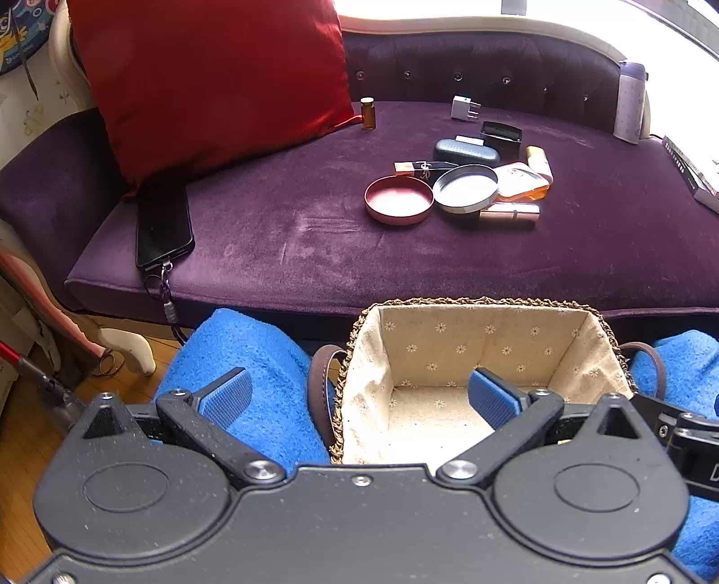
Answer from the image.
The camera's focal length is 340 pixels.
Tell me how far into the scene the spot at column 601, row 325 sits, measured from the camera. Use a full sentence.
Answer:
Measured from the camera, the spot at column 601, row 325 is 252 millimeters away.
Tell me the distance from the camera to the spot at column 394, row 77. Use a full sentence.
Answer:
Measured from the camera, the spot at column 394, row 77 is 570 millimeters away.
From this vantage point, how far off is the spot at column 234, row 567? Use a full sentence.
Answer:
The camera depth at the spot at column 234, row 567 is 35 millimeters.
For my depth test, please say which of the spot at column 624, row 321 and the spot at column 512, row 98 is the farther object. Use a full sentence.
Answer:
Of the spot at column 624, row 321 and the spot at column 512, row 98, the one farther from the camera is the spot at column 512, row 98.
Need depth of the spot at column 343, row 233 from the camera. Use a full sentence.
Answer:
The spot at column 343, row 233 sits 339 millimeters from the camera.
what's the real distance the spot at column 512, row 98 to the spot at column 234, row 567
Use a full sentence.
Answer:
A straight line from the spot at column 512, row 98 to the spot at column 234, row 567 would be 751 millimeters long.
